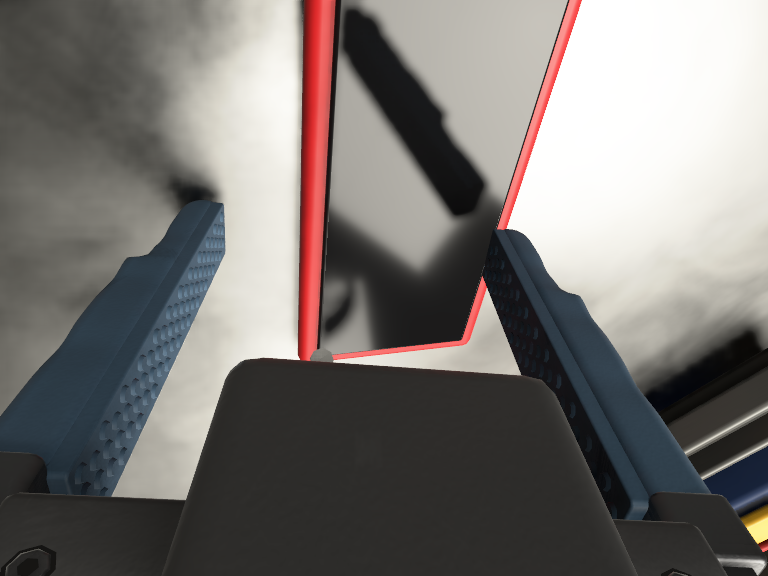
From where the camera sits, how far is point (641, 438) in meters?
0.093

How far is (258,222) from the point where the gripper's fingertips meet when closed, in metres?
0.033

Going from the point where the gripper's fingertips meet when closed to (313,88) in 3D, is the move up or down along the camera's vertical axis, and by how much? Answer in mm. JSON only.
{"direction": "up", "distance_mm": 36}

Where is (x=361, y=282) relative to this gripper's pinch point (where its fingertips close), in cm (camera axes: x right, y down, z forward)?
(0.0, 1.3, 1.8)

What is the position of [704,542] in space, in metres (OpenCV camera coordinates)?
(0.038, 0.030, 0.064)

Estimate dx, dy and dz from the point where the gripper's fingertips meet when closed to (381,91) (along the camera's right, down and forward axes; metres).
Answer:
(0.007, -0.036, -0.027)

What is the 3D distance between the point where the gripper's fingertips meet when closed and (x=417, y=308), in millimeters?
45

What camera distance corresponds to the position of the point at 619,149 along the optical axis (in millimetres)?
187

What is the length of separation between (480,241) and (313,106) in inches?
2.95

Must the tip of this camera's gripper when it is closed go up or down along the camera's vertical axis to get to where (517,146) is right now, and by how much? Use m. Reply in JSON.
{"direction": "up", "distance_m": 0.028}

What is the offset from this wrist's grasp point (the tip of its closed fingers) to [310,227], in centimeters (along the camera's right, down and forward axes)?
(-1.5, -0.4, 0.1)

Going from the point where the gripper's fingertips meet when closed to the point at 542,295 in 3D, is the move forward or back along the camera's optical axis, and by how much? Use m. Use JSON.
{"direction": "back", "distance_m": 0.036}

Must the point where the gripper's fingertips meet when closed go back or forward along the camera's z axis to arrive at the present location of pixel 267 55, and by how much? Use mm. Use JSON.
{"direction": "back", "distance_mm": 30}

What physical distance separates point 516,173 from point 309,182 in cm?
6.6

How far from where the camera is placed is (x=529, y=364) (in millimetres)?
126

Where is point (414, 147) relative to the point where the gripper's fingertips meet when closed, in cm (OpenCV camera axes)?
(1.6, -2.5, -1.3)

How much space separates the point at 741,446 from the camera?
31.8 centimetres

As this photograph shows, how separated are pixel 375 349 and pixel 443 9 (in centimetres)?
12.3

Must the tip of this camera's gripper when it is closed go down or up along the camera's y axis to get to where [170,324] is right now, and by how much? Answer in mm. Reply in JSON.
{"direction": "down", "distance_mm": 22}

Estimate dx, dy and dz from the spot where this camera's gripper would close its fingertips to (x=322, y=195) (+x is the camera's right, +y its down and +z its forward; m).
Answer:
(-0.011, -0.013, -0.007)
